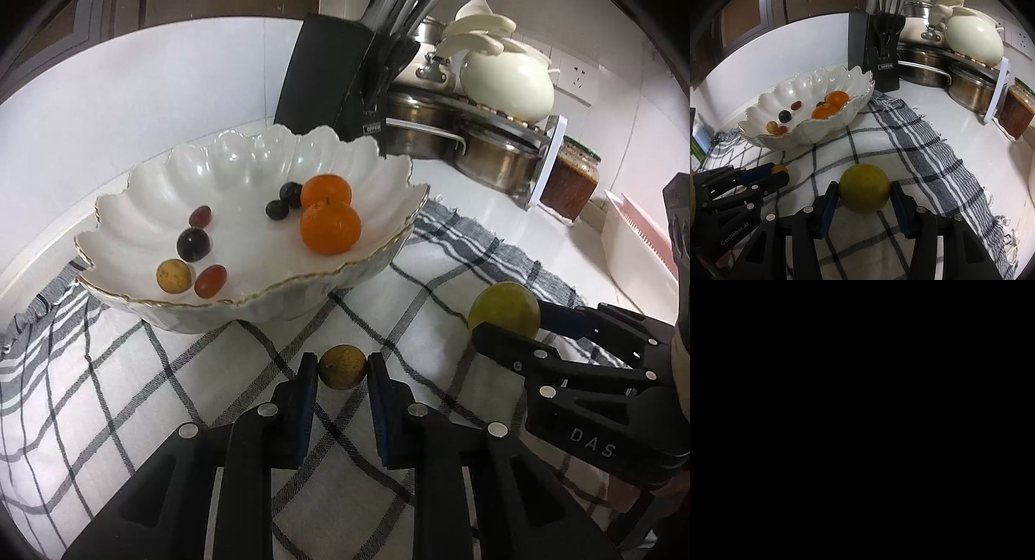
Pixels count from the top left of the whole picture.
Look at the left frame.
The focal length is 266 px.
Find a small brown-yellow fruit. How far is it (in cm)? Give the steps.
Position in the image: (343, 367)
Opposite edges: (341, 391), (342, 344)
Size in the image = √((342 - 341)² + (391 - 344)²) = 47 px
Actual size ≈ 2.2 cm
Depth = focal length · actual size / size in the image = 266 · 2.2 / 47 = 12.5 cm
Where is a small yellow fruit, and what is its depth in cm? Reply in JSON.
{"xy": [174, 276], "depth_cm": 15.7}
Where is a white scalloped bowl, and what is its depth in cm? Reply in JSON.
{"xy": [242, 155], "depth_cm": 26.9}
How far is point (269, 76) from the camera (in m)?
0.302
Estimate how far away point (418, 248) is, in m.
0.233
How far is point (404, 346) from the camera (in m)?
0.163
